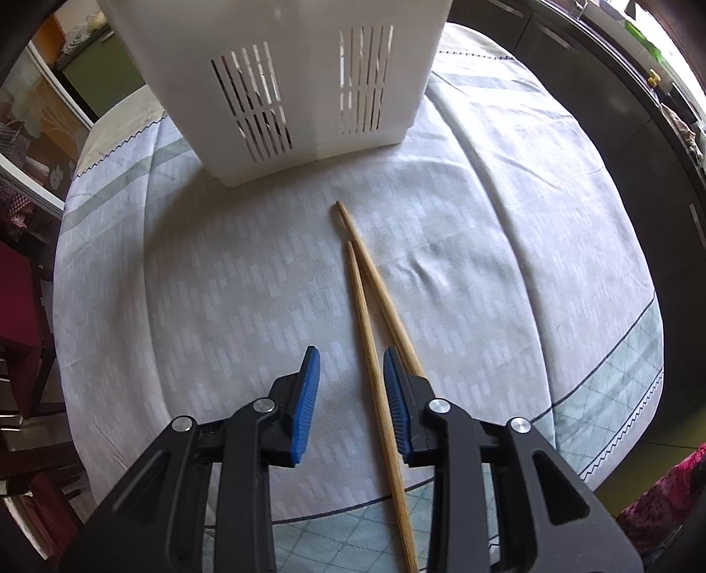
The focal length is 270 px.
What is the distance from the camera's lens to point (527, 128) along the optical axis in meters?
0.181

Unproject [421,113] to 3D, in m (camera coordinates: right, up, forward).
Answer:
(0.055, 0.138, 0.176)

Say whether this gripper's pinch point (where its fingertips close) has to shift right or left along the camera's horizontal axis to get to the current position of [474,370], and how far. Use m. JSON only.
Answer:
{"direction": "right", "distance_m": 0.070}

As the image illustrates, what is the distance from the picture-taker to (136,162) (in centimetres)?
16.7

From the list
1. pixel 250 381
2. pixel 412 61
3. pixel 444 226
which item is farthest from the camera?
pixel 444 226

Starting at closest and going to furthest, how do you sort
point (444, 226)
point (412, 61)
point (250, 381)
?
point (412, 61), point (250, 381), point (444, 226)

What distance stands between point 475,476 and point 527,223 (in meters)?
0.170

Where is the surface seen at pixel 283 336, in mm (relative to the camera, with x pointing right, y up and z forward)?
(-36, -25, 141)

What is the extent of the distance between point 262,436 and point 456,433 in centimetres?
5.6

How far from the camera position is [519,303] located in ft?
0.481

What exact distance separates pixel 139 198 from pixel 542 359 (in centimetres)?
31.6

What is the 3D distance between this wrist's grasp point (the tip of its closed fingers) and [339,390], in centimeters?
2.0

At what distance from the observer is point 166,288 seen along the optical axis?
144 mm

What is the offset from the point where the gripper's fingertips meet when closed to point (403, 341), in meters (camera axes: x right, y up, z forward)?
(0.028, 0.008, 0.007)

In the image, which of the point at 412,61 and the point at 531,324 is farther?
the point at 531,324

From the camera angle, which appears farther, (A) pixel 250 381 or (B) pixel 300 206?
(B) pixel 300 206

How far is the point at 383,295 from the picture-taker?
0.143m

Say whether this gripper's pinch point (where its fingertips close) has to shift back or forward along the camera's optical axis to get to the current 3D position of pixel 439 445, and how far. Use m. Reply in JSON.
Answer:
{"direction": "back", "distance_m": 0.066}

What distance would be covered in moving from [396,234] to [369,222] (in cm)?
1.7

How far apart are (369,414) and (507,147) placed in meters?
0.219

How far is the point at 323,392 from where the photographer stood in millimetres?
135

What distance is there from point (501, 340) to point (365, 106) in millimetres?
154

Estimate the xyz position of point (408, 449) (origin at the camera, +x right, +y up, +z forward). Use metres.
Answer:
(0.016, -0.045, 0.065)

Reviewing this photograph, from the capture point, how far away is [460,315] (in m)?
0.144

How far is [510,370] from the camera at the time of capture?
0.138 m

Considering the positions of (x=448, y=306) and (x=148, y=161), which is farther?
(x=148, y=161)

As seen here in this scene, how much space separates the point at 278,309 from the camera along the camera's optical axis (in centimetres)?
14.4
